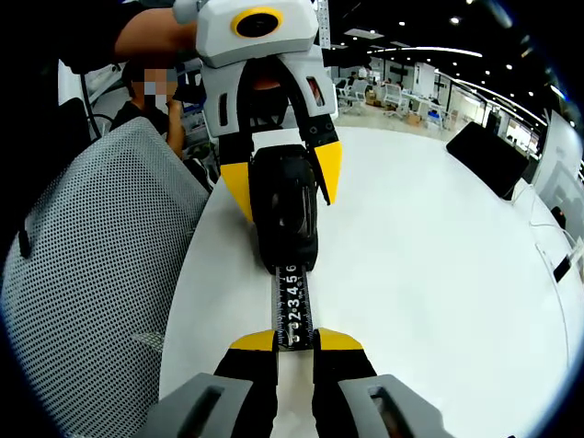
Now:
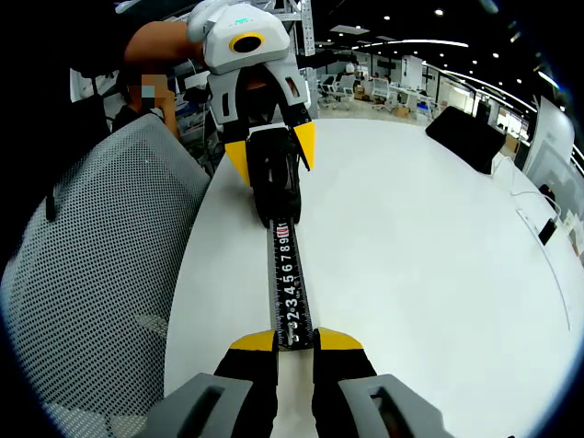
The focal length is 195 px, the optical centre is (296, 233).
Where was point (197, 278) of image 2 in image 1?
[189, 328]
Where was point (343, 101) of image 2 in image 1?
[354, 106]
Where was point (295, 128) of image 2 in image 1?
[316, 149]
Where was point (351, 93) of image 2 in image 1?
[363, 98]
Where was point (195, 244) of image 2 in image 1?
[187, 282]
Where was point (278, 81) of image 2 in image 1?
[297, 81]
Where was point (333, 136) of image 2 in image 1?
[350, 149]
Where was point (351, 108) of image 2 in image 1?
[363, 113]
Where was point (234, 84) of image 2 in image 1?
[235, 82]
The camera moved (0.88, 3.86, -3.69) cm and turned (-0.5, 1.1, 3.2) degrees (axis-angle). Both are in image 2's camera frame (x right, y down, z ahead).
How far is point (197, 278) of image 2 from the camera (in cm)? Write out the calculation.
Same point in image 1: (189, 328)
Lens distortion: too large to triangulate
Depth by eye: about 16.3 cm
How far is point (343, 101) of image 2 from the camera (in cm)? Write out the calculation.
Same point in image 1: (354, 106)
Lens distortion: too large to triangulate
Depth by eye: about 312.0 cm
